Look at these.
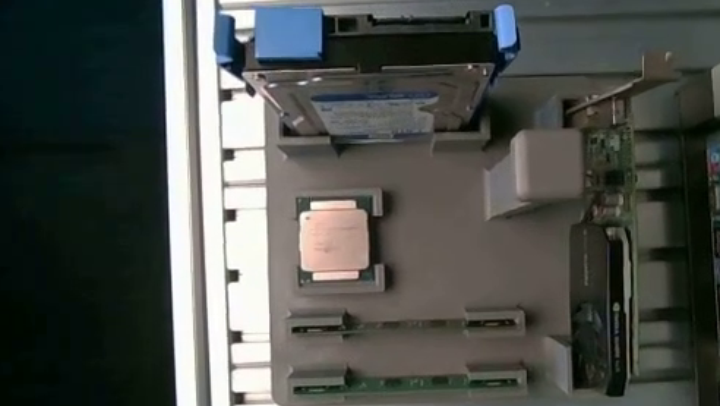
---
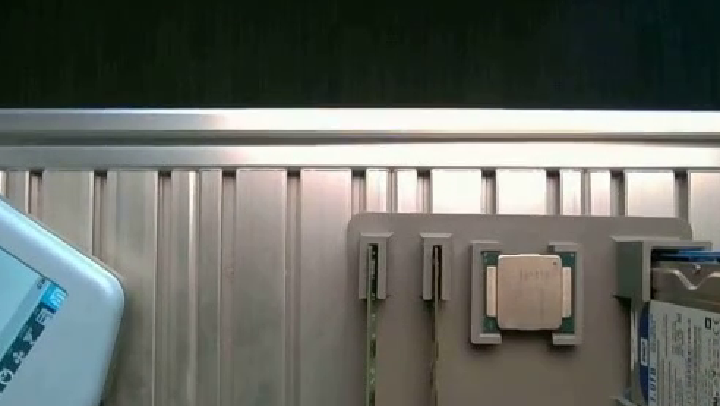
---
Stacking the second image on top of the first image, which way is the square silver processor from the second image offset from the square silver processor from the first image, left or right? right
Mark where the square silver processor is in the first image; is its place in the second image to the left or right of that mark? right
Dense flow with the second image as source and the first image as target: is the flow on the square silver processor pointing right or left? left
